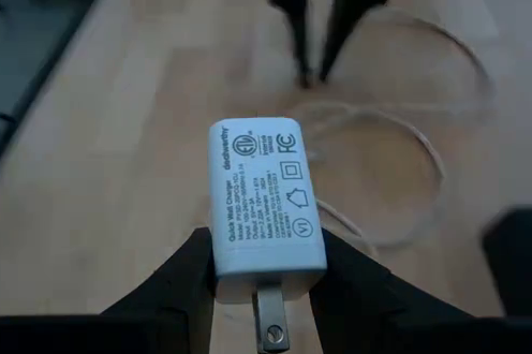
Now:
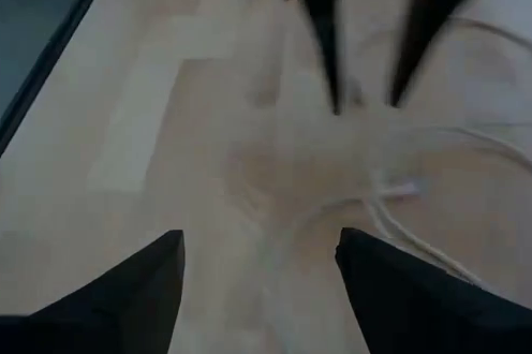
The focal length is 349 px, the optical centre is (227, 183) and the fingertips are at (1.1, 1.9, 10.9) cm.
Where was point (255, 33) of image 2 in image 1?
[233, 26]
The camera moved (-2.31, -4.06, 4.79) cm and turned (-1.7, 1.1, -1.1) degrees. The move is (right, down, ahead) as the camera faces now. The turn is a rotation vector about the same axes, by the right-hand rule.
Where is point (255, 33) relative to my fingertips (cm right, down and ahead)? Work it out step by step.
In image 1: (233, 26)
Lens distortion: small
Corrected for the turn = (233, 26) rotated by (1.7, -1.1, 1.1) degrees = (229, 13)
Disparity in x = 229 - 255 = -26 px
Pixels from centre = 229 - 227 = 2 px
Depth = (focal length * move right - pixels from centre * move ahead) / disparity = (349 * (-2.31) - 2 * 4.79) / (-26) = (-806.19 - 9.58) / (-26) = -815.77 / (-26) = 31.4 cm
Right of the camera = (x - centre x) * depth / focal length = (255 - 227) * 31.4 / 349 = 2.5 cm
Down from the camera = (y - centre y) * depth / focal length = (33 - 183) * 31.4 / 349 = -13.5 cm
Offset = (right, down, depth) - fingertips = (2.5, -13.5, 31.4) - (1.1, 1.9, 10.9) = (1.4, -15.4, 20.5) cm
Is that point where the fingertips would close? no
